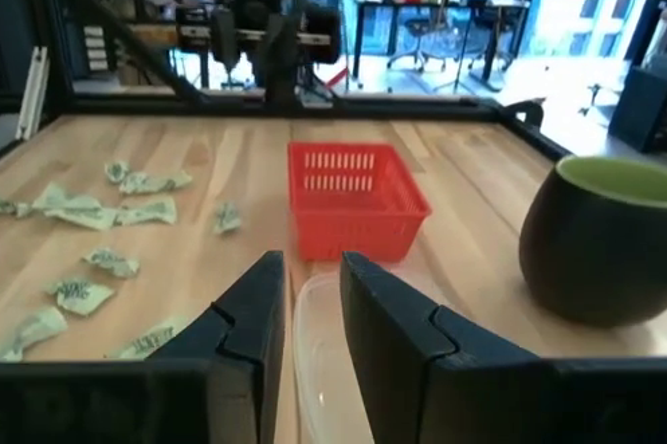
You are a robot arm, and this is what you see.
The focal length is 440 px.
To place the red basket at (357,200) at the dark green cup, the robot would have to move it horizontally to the right in the image.
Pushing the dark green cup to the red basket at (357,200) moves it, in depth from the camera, farther
